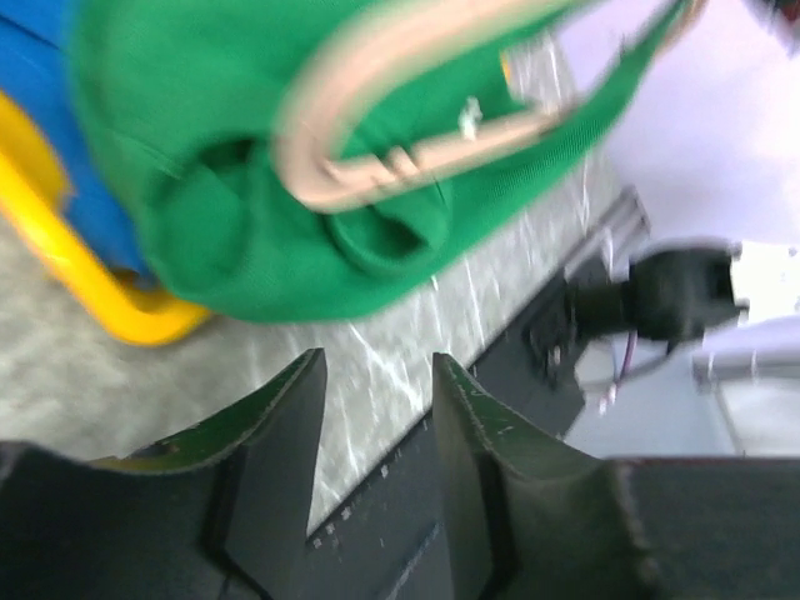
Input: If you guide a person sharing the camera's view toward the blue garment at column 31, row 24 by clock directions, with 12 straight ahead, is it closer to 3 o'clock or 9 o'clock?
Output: 9 o'clock
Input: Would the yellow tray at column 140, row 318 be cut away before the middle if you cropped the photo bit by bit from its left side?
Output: yes
